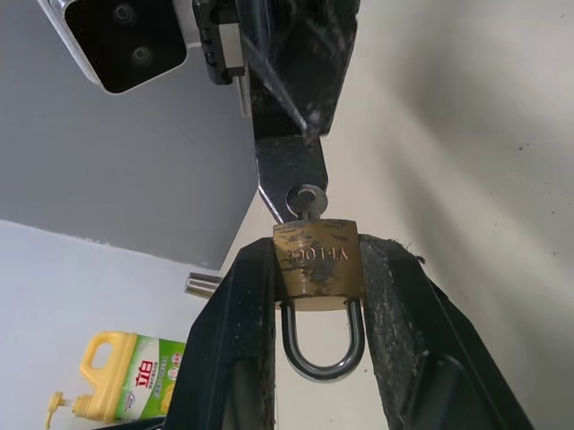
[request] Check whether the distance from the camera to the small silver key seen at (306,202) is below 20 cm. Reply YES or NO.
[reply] YES
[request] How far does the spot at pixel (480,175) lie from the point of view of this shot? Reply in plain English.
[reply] About 17.3 cm.
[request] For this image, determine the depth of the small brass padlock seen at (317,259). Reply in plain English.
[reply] About 9.1 cm from the camera.
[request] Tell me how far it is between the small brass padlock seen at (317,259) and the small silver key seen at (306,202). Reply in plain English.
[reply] I get 3.1 cm.
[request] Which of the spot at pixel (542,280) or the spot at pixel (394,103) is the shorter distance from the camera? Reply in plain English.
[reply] The spot at pixel (542,280).
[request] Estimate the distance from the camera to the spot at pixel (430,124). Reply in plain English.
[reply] Looks like 22.1 cm.
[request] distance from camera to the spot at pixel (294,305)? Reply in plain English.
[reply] The spot at pixel (294,305) sits about 9.3 cm away.
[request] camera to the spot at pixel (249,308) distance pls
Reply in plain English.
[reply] The depth is 6.6 cm.
